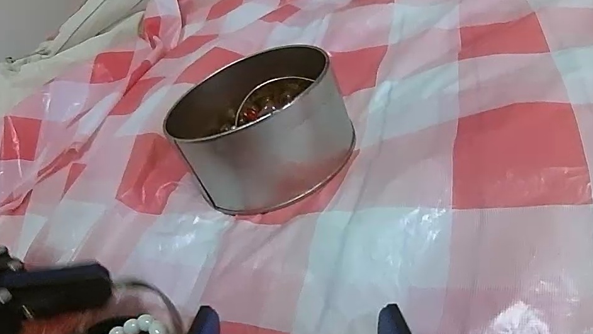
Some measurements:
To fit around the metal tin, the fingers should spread 8.5 cm.
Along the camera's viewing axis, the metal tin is 18.1 cm out.
